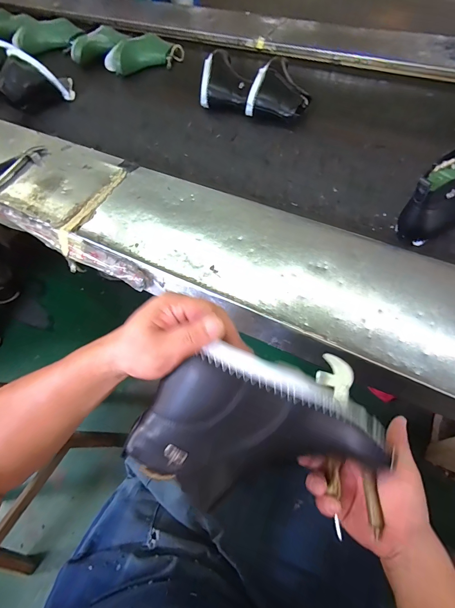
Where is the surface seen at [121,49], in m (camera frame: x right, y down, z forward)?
(-0.335, -0.803, 0.984)

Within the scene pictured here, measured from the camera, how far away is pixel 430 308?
0.466m

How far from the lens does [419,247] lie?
0.580m

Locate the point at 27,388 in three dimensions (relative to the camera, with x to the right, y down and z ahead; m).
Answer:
(-0.196, 0.083, 0.305)

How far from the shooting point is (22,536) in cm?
92.7

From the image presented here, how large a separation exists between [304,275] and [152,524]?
44.3 cm

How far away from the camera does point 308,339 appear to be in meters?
0.464

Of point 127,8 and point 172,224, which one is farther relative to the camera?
point 127,8

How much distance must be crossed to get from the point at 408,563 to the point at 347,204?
0.587 meters

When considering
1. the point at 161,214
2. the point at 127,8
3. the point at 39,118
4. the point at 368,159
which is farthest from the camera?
the point at 127,8

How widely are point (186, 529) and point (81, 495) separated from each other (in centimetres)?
74.8

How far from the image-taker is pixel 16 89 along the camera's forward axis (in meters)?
0.857

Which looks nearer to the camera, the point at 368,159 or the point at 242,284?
the point at 242,284

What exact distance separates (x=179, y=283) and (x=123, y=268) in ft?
0.403

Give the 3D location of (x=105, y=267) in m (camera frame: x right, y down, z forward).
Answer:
(-0.237, -0.071, 0.605)

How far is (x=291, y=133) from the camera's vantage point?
792 millimetres

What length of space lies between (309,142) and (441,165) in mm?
341

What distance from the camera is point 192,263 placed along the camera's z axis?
55.6 centimetres

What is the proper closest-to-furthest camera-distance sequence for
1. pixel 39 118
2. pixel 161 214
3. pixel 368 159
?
pixel 161 214 → pixel 368 159 → pixel 39 118

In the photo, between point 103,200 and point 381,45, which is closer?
point 103,200

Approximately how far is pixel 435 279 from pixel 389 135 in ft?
1.513

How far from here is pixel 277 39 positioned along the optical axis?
3.383ft

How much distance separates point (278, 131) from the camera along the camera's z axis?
80.1 cm
